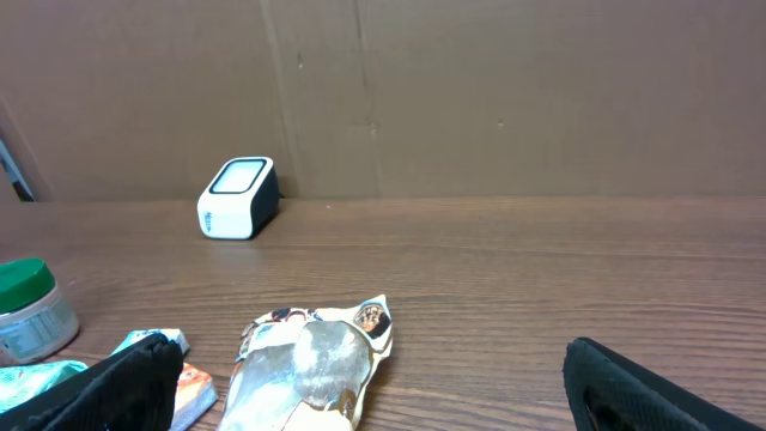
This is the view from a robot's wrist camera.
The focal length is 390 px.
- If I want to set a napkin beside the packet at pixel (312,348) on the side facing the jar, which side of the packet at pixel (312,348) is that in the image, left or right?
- Left.
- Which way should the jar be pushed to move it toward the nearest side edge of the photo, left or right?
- Left.
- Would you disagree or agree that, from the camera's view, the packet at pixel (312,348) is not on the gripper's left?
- Disagree.
